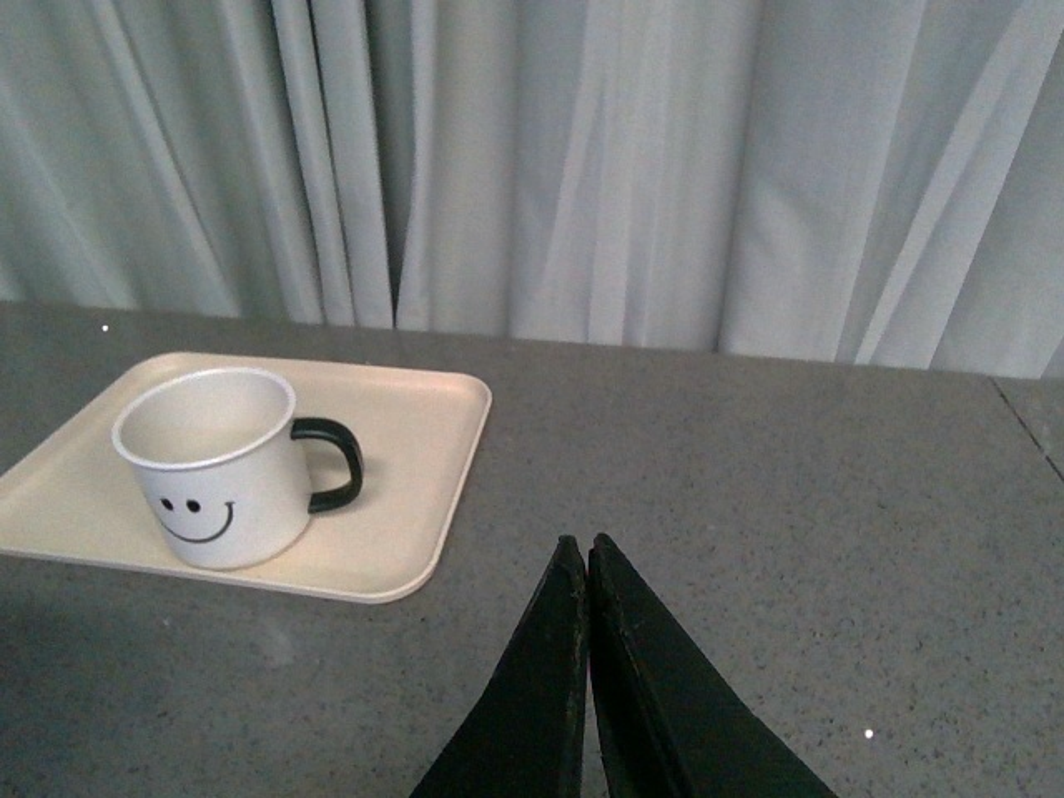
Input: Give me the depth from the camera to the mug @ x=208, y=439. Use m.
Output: Approximately 0.415 m.
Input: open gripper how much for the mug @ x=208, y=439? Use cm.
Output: Approximately 9.5 cm.
